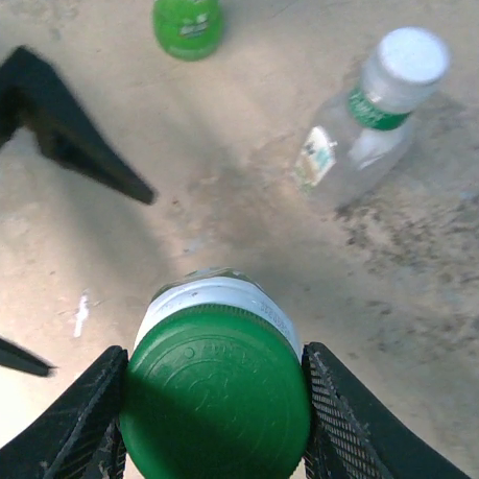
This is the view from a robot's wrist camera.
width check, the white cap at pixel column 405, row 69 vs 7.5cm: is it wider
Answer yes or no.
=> No
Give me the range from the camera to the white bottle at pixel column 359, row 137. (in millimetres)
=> Roughly 266mm
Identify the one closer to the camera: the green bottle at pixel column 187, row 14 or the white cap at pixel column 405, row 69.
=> The white cap
